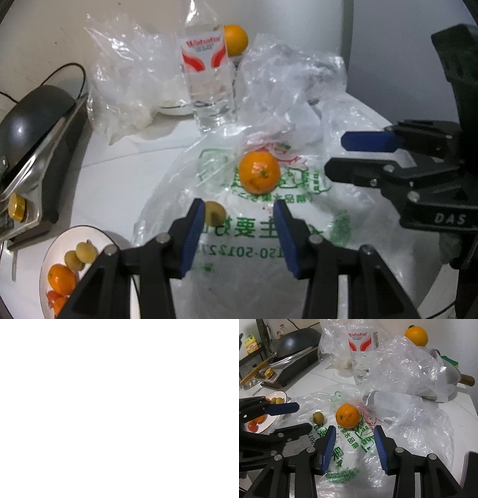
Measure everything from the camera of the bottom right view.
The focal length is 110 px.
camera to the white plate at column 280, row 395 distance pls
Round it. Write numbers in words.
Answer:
Thirty centimetres.
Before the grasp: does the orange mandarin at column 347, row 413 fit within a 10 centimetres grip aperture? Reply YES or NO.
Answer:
YES.
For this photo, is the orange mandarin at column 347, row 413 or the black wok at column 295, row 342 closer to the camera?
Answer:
The orange mandarin.
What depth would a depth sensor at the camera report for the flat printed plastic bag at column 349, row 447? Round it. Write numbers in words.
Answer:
Eighteen centimetres.
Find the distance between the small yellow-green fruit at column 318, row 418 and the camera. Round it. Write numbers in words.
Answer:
Twenty-two centimetres.
